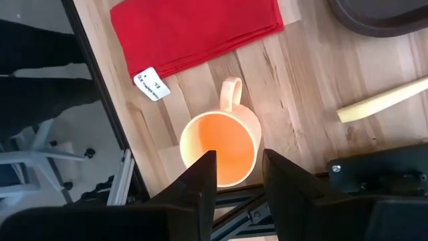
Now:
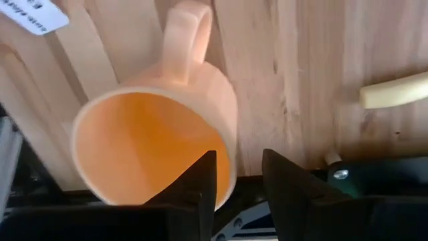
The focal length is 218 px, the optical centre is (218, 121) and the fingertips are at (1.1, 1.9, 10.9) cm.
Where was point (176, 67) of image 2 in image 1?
[225, 104]
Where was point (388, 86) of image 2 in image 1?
[352, 107]
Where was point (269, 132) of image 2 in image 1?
[285, 146]
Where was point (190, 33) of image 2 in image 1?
[231, 90]
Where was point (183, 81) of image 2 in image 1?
[229, 109]
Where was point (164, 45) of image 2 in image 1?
[222, 95]
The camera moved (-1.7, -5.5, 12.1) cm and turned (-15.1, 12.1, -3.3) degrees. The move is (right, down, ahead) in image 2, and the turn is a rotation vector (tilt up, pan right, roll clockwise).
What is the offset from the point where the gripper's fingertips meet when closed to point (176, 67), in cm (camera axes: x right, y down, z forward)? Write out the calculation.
Match in image 1: (225, 104)
Lens distortion: small
Corrected for the turn = (225, 104) rotated by (15.1, -12.1, 3.3) degrees = (180, 42)
Shift in y = 42 - 67 = -25 px
Pixels from centre = 42 - 121 = -79 px
Depth = (focal length * move down - pixels from centre * move ahead) / shift = (218 * (-5.5) - (-79) * 12.1) / (-25) = (-1199 - (-955.9)) / (-25) = -243.1 / (-25) = 9.7 cm
Right of the camera = (x - centre x) * depth / focal length = (176 - 218) * 9.7 / 218 = -1.9 cm
Down from the camera = (y - centre y) * depth / focal length = (67 - 121) * 9.7 / 218 = -2.4 cm
From the fingertips = (right, down, depth) - fingertips = (-1.9, -2.4, 9.7) - (1.1, 1.9, 10.9) = (-3.0, -4.3, -1.2) cm
If I closed now, would that point be between the fingertips? no
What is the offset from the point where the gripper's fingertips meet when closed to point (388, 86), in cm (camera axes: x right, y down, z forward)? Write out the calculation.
Match in image 1: (352, 107)
Lens distortion: small
Corrected for the turn = (352, 107) rotated by (15.1, -12.1, 3.3) degrees = (302, 57)
Shift in x = 302 - 388 = -86 px
Pixels from centre = 302 - 218 = 84 px
Depth = (focal length * move right - pixels from centre * move ahead) / shift = (218 * (-1.7) - 84 * 12.1) / (-86) = (-370.6 - 1016.4) / (-86) = -1387 / (-86) = 16.1 cm
Right of the camera ≈ 12.8 cm
Down from the camera ≈ -2.6 cm
From the fingertips = (right, down, depth) - fingertips = (12.8, -2.6, 16.1) - (1.1, 1.9, 10.9) = (11.7, -4.5, 5.2) cm
If I closed now, would that point be between the fingertips? no
